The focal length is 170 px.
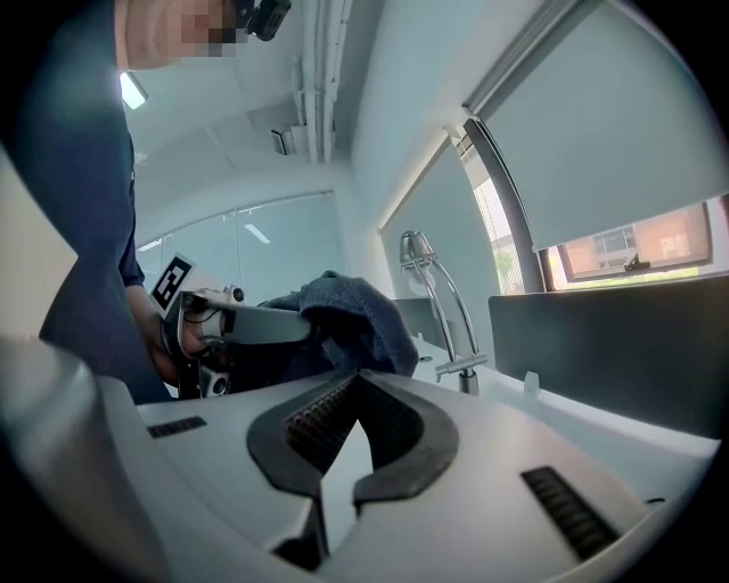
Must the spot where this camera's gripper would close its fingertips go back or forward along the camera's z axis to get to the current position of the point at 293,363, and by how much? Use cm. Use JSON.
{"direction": "forward", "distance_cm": 4.4}

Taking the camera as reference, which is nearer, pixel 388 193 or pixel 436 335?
pixel 436 335

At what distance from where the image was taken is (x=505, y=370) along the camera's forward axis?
15.17 inches

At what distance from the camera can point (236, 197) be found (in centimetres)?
170.0

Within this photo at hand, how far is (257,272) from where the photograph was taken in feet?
5.62

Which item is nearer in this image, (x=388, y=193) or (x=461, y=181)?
(x=461, y=181)

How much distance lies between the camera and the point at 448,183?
0.72 m

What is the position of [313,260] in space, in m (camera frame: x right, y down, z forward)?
(-0.549, -0.313, 1.825)

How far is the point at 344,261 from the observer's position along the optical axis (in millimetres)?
1878

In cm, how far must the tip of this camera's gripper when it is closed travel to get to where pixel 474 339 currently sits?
14.2

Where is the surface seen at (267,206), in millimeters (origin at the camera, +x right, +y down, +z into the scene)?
(-1145, -971, 1766)

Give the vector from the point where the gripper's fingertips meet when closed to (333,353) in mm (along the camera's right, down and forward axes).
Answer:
(-18, -1, 25)

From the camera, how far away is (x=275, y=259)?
5.752 feet

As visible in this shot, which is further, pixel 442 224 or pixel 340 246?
pixel 340 246

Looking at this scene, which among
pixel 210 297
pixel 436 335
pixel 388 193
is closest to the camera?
pixel 210 297

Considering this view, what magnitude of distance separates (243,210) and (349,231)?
1328mm

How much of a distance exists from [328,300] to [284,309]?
0.187ft

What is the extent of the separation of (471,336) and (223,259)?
231.7 centimetres

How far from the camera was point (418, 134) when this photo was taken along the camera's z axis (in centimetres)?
67.3

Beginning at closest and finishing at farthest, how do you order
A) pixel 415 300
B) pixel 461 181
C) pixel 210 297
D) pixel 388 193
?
pixel 210 297 → pixel 461 181 → pixel 415 300 → pixel 388 193

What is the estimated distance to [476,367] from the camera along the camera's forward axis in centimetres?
51.8

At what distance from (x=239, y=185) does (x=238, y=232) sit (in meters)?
0.68

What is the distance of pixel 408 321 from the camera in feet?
3.61

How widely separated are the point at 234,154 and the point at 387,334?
310.7 cm

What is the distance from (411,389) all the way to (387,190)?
1341mm

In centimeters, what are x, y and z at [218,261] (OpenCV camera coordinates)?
(-169.6, -32.0, 163.8)

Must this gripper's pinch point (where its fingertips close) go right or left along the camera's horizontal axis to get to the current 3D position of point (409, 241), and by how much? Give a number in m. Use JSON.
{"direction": "right", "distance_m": 0.081}
